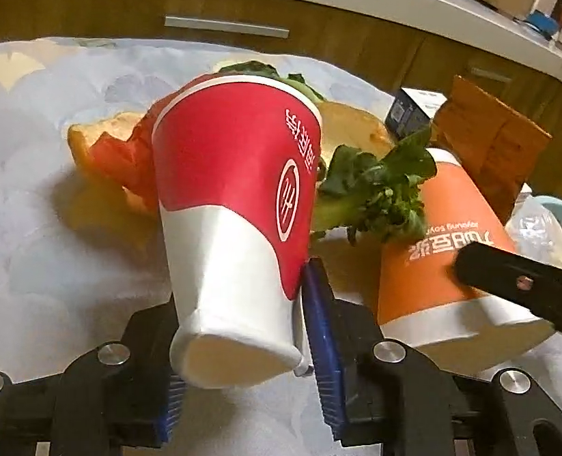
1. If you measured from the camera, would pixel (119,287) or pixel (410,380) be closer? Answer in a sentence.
Pixel (410,380) is closer.
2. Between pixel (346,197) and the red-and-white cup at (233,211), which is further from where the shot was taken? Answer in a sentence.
Pixel (346,197) is the farther one.
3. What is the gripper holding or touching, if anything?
A red and white paper cup
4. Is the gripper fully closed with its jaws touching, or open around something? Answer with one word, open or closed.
Open
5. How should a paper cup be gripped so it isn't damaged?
Gently, without crushing its sides
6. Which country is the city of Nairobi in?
Nairobi is in Kenya.
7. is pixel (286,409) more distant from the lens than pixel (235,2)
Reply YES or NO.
NO
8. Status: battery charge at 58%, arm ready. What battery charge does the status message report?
58%
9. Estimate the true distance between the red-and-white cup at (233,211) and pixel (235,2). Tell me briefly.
About 387 mm.
